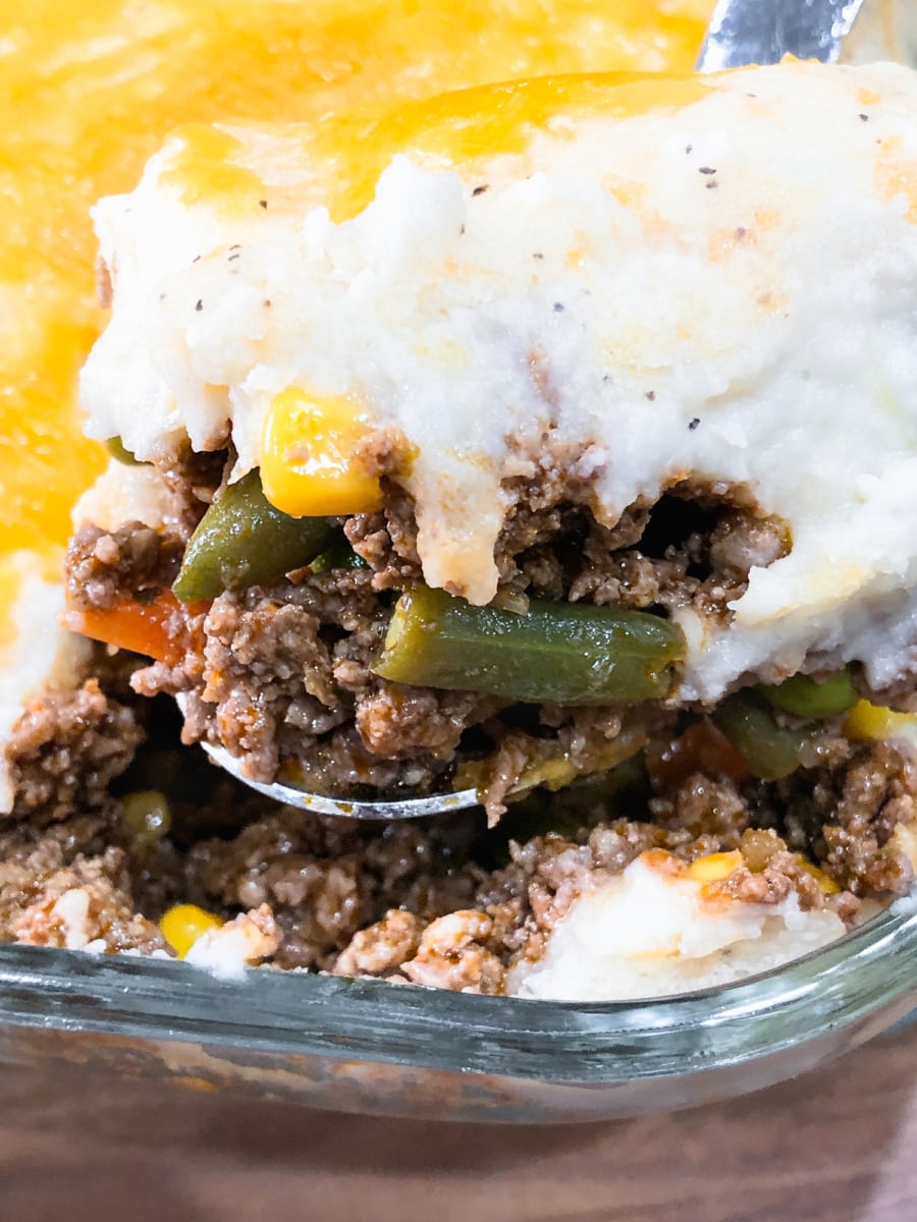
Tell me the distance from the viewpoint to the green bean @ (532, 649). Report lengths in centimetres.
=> I'd estimate 14.3 centimetres.
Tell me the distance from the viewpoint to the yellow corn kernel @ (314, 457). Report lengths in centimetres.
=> I'd estimate 13.2 centimetres.
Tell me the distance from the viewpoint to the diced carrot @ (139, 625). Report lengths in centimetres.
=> I'd estimate 16.3 centimetres.
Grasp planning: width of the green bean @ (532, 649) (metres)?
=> I'd estimate 0.008 metres.
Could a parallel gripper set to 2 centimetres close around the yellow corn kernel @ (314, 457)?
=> yes
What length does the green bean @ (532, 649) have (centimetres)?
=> around 2.5 centimetres
